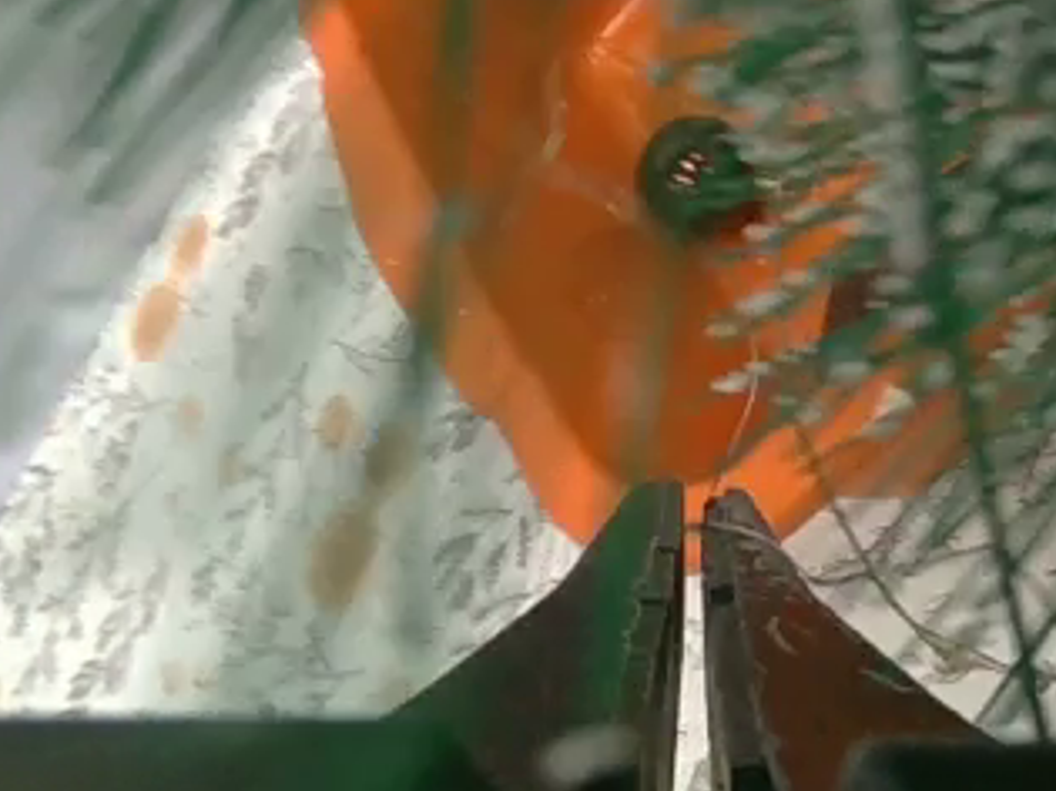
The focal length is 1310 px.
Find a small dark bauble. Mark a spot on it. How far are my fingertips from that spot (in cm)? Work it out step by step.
Where the fingertips would meet: pixel (688, 517), depth ≈ 14.9 cm
Small dark bauble: pixel (702, 175), depth ≈ 38.4 cm
Ahead = object depth - fingertip depth = 38.4 - 14.9 = 23.5 cm
Right of the fingertips ≈ 0.1 cm
Down from the fingertips ≈ -7.0 cm
Distance = √(ahead² + right² + down²) = √(23.5² + 0.1² + (-7.0)²) = 24.5 cm
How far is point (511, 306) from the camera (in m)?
0.314
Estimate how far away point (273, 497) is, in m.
0.522
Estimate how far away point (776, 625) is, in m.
0.101
